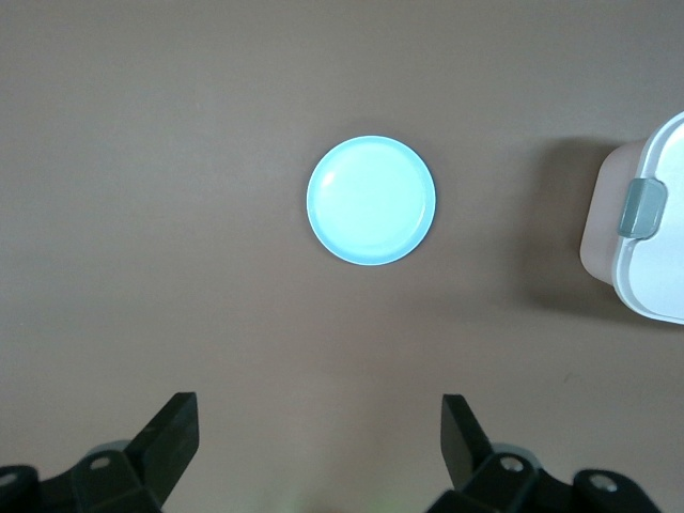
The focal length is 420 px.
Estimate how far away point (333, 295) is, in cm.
64.2
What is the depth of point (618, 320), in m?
0.627
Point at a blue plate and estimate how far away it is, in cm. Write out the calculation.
Position in the image: (371, 187)
Edge pixels: (307, 200), (435, 200)
Apparent span = 435 - 307 = 128 px
Real span ~ 18.6 cm
Depth = focal length * real span / apparent span = 420 * 18.6 / 128 = 61.0 cm
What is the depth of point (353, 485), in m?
0.691
